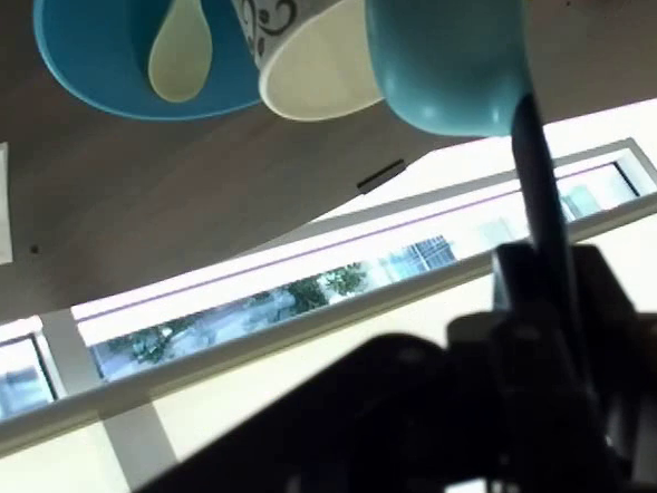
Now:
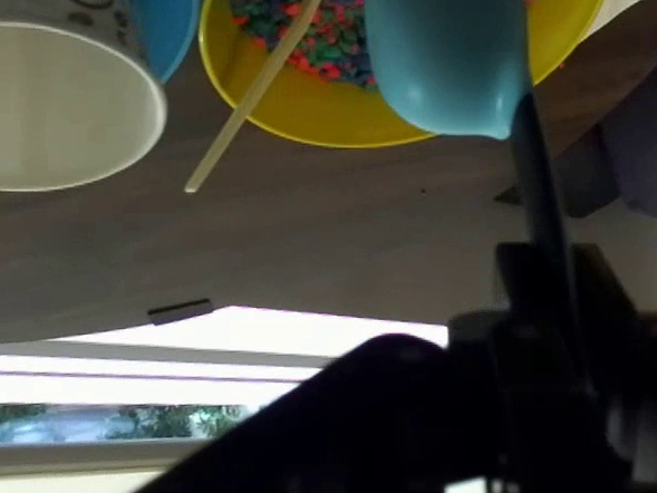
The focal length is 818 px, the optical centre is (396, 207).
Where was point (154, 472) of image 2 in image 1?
[367, 321]
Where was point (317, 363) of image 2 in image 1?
[462, 190]
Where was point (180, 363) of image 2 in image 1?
[351, 227]
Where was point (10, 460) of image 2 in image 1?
[257, 344]
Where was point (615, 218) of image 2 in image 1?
out of view
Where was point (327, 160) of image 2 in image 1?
hidden
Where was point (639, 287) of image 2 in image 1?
out of view
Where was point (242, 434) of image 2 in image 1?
on the gripper
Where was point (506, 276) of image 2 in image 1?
on the gripper
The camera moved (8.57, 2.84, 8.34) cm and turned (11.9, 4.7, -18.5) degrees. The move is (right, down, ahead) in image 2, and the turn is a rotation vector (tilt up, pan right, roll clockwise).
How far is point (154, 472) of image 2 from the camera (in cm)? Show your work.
Match in image 1: (367, 321)
Lens distortion: small
Without the rotation = (367, 321) rotated by (-11.9, -4.7, 18.5) degrees = (232, 473)
Disparity in x = 232 - 154 = 78 px
Pixels from centre = 232 - 396 = -164 px
Depth = (focal length · move right - pixels from centre · move ahead) / disparity = (818 · 8.57 - (-164) · 8.34) / 78 = (7010.26 - (-1367.76)) / 78 = 8378.02 / 78 = 107.4 cm
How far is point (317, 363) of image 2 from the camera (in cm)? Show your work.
Match in image 1: (462, 190)
Lens distortion: small
Without the rotation = (462, 190) rotated by (-11.9, -4.7, 18.5) degrees = (371, 370)
Disparity in x = 371 - 317 = 54 px
Pixels from centre = 371 - 396 = -25 px
Depth = (focal length · move right - pixels from centre · move ahead) / disparity = (818 · 8.57 - (-25) · 8.34) / 54 = (7010.26 - (-208.5)) / 54 = 7218.76 / 54 = 133.7 cm
